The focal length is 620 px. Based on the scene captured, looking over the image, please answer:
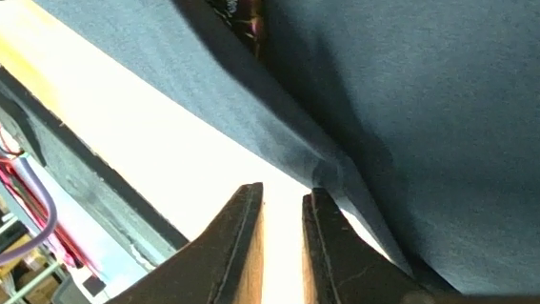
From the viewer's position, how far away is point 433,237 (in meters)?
0.14

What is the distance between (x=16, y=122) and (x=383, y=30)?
0.40m

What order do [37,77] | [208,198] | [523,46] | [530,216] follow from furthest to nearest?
[37,77] > [208,198] > [530,216] > [523,46]

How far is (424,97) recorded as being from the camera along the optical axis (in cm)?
10.8

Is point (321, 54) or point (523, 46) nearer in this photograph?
point (523, 46)

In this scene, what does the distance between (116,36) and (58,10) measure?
2.7 centimetres

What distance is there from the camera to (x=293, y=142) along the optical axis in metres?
0.13

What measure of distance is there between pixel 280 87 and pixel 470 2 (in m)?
0.05

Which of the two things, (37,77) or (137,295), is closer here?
(137,295)

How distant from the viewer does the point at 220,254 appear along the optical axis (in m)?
0.10

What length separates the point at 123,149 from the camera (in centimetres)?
30.3

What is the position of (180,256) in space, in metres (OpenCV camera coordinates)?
(-0.014, 0.017, 0.101)

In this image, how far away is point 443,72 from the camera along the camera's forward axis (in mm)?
100

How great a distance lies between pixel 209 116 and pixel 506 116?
8.0cm

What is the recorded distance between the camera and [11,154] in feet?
1.70

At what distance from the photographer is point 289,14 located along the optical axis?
0.12 m

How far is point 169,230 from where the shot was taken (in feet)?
1.20

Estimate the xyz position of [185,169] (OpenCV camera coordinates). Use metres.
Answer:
(-0.034, 0.007, 0.248)

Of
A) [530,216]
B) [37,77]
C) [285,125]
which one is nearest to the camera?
[530,216]

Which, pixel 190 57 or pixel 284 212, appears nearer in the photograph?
pixel 190 57

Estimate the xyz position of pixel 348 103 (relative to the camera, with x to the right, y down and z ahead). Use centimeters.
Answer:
(1.6, -1.0, 12.7)

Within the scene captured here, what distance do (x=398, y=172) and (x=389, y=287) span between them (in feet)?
0.16

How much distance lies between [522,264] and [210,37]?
7.7cm
